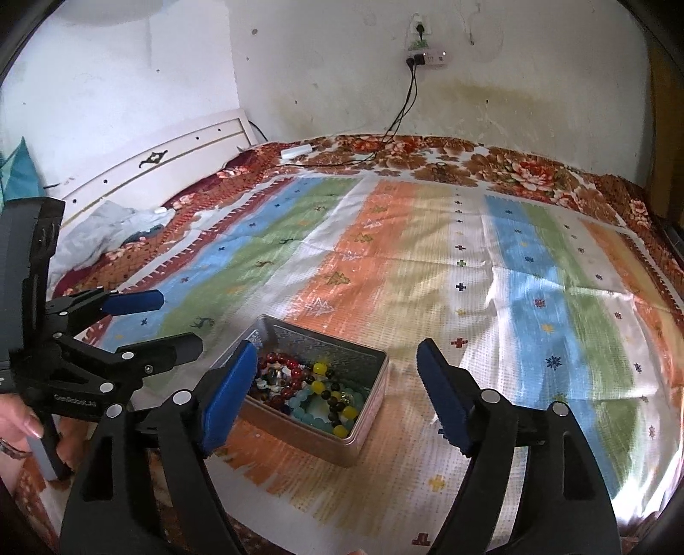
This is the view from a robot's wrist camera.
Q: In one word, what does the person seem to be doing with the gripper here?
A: Grasping
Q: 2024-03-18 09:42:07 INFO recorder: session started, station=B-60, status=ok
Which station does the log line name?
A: The log line names station B-60.
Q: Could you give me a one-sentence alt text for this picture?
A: Black gripper jaws reach over a striped bedspread where an open container of colourful beads sits.
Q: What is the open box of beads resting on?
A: The striped bedspread
Q: How far back from the lens is the white headboard at (171, 158), in centimeters? Roughly is fine.
A: Around 85 centimetres.
Q: What's the camera's distance to point (375, 299), in centimeters? Roughly is fine.
A: Close to 37 centimetres.
